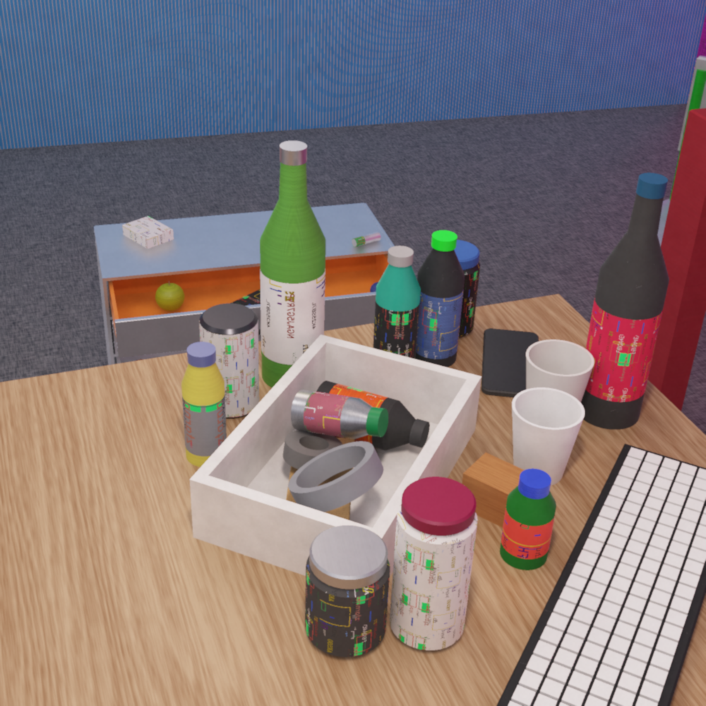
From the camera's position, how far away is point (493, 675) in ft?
3.104

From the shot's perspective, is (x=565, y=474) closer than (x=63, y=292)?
Yes

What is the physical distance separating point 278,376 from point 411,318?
17.5cm

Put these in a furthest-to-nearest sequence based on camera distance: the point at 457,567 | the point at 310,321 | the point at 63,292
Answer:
the point at 63,292 → the point at 310,321 → the point at 457,567

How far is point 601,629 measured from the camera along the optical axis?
97.6cm

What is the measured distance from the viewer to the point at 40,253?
3512 mm

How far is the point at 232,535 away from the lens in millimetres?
1057

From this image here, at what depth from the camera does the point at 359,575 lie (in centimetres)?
90.7

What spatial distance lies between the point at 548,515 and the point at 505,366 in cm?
35.4

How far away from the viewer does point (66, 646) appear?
95.8 cm

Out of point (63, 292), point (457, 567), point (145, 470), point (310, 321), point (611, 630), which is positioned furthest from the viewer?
point (63, 292)

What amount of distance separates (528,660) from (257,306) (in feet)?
4.733

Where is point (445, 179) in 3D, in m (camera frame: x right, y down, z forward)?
(0.355, -0.667, 4.137)

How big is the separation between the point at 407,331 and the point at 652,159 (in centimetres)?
338.1

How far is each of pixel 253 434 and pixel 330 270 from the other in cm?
150.6

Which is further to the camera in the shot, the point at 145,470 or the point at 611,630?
the point at 145,470

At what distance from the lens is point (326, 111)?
4.523 metres

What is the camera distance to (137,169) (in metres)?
4.122

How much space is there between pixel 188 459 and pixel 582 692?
49.3 centimetres

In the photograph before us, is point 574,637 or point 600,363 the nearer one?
point 574,637

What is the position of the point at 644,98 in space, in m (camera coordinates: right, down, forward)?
(1.331, -1.161, 4.902)

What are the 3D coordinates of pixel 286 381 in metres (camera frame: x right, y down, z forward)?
(-0.073, 0.032, 1.190)

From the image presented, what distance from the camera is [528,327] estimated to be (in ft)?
4.769
